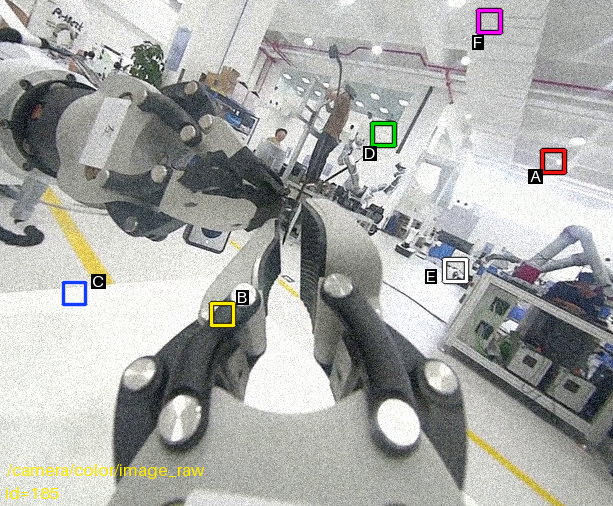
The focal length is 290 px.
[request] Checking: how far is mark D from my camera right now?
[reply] The distance between the lens and mark D is 6.4 meters.
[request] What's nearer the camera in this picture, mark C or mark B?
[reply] Comparing mark C with mark B, the nearer to the camera is mark B.
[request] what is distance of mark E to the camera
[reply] The estimated depth of mark E from the camera is 6.3 meters.
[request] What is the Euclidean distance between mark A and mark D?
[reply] A string stretched from mark A to mark D would measure 3.4 meters.
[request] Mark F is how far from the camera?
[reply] The distance from the camera to mark F is 3.5 meters.
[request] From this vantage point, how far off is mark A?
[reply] Relative to the camera, mark A sits at a depth of 5.9 meters.
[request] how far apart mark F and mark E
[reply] The vector from mark F to mark E has a length of 4.4 meters.
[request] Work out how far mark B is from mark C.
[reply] As the crow flies, mark B to mark C is 0.5 meters.
